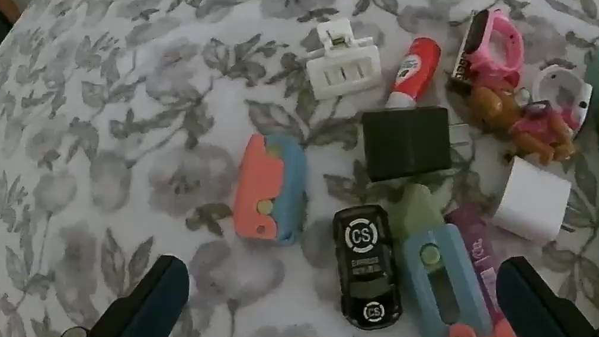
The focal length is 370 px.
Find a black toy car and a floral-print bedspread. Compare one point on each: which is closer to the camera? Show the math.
Black toy car: at (359, 230), depth ≈ 19.8 cm
Floral-print bedspread: at (106, 126), depth ≈ 28.9 cm
Compare the depths: 19.8 < 28.9
Answer: black toy car
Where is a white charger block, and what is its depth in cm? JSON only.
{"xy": [534, 198], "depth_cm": 19.3}
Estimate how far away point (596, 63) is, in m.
0.229
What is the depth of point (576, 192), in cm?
21.6
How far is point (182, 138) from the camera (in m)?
0.271
